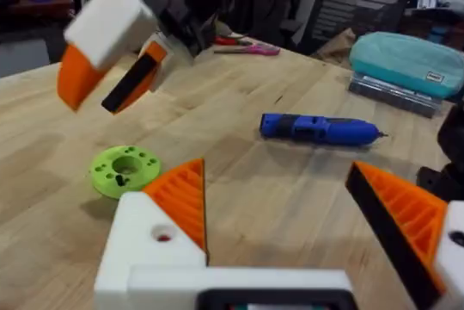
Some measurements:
The camera is separated from the teal pouch by 70.3 centimetres.
From the image, the width of the blue screwdriver is estimated at 4.8 centimetres.
The segment joining the blue screwdriver seen at (x=318, y=128) and the teal pouch seen at (x=409, y=55) has a length of 37.4 centimetres.
